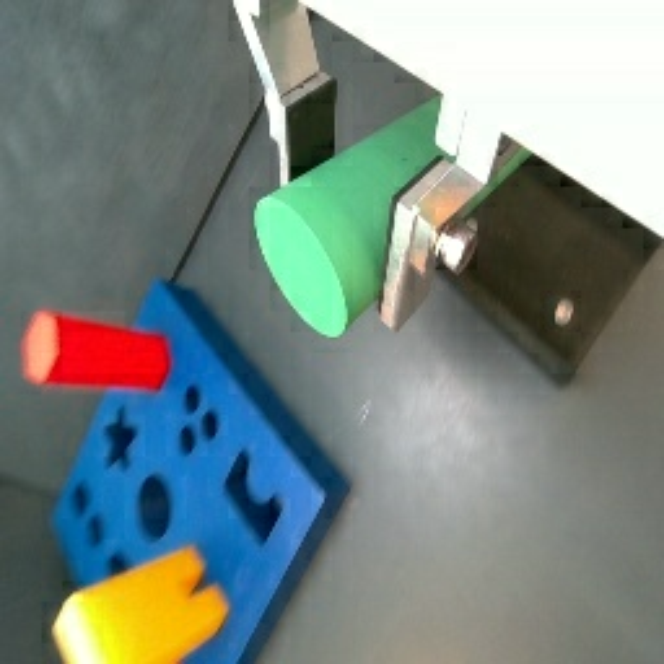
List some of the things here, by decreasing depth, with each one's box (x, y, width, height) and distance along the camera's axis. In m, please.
blue shape sorting board: [54, 283, 294, 381]; 0.335 m
yellow notched peg: [52, 547, 176, 117]; 0.274 m

